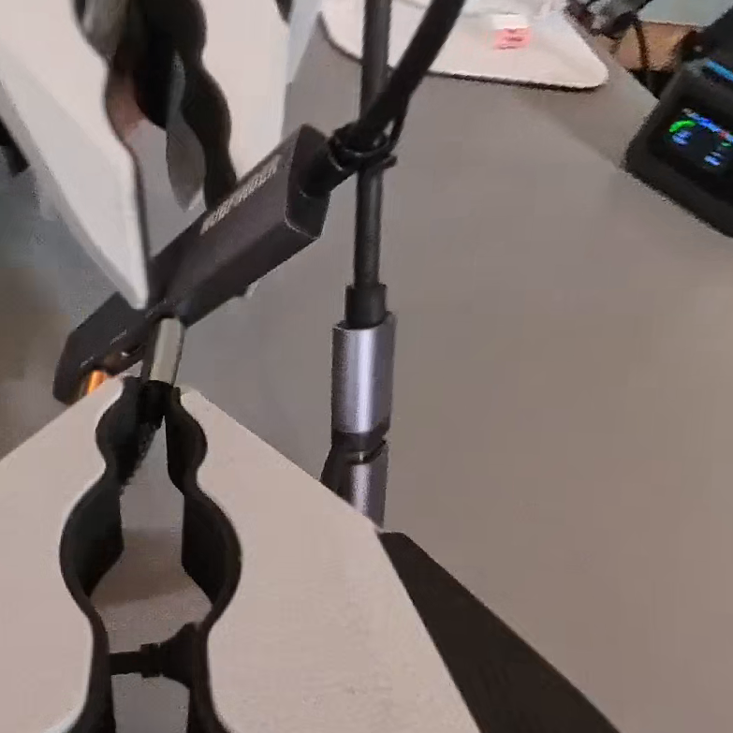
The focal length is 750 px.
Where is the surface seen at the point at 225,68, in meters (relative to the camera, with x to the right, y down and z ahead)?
(-0.034, -0.065, 0.172)

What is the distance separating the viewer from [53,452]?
4.00 inches

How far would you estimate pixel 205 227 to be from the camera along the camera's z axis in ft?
0.484

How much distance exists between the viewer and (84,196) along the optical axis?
151 mm

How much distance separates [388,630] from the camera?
0.271 ft

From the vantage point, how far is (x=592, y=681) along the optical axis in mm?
223

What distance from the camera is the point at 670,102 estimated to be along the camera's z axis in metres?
0.426

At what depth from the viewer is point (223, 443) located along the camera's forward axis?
0.363 ft

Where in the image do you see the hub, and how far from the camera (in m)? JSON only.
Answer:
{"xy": [229, 228], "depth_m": 0.141}

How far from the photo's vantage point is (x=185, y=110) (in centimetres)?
17.9
